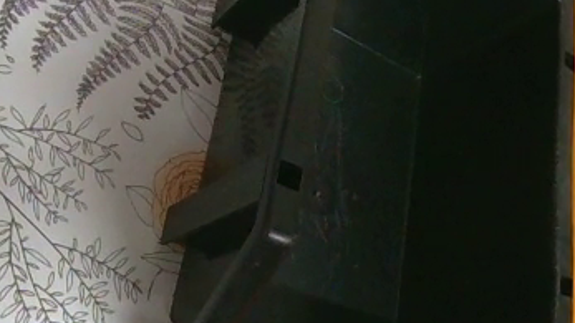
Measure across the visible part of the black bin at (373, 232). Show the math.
Physical size ≈ 12.9 cm
Edges: (219, 102), (570, 171)
Size in the image = √((570 - 219)² + (171 - 102)²) = 358 px
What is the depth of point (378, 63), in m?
0.30
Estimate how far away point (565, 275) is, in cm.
21.6
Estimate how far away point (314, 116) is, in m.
0.17
